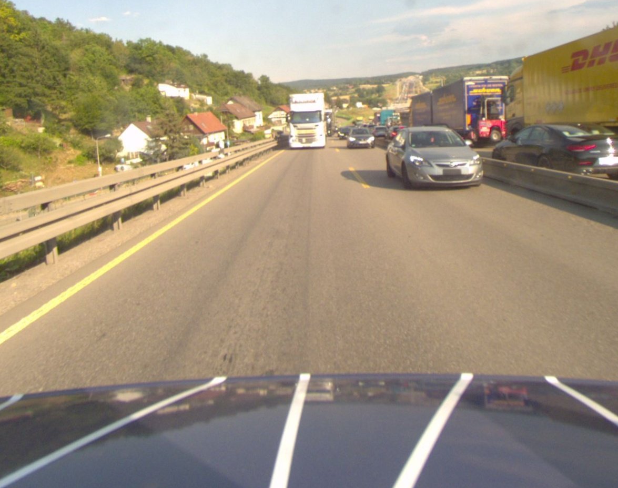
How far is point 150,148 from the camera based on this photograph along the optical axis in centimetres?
7821

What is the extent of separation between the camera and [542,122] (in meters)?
16.9

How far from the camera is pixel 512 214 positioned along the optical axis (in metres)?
8.57

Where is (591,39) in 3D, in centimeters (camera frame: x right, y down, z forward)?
(836, -593, 1314)

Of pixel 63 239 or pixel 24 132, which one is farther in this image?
pixel 24 132

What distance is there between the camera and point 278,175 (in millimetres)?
16641

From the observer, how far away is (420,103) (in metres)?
38.7

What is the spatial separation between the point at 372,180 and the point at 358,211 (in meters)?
5.05

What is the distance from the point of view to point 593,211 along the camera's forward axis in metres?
7.96

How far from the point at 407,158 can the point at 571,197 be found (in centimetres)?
382

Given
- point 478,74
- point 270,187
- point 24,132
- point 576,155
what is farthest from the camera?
point 24,132

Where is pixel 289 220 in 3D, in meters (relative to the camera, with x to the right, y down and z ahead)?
(-0.35, -0.45, 8.81)

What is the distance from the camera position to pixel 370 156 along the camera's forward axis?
2406 centimetres

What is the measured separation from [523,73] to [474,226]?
1346cm

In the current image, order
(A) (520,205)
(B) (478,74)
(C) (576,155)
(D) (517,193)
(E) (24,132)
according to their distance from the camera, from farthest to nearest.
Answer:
(E) (24,132) → (B) (478,74) → (D) (517,193) → (C) (576,155) → (A) (520,205)

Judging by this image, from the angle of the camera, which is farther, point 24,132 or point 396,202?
point 24,132

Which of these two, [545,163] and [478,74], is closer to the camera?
[545,163]

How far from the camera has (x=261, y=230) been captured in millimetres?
8140

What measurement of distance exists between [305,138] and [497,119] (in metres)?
12.8

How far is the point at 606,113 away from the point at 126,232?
42.4ft

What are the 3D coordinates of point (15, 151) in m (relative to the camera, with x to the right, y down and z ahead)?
(-38.98, -12.33, 62.30)

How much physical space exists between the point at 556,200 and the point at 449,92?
22.4 meters

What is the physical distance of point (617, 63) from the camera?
40.1 feet
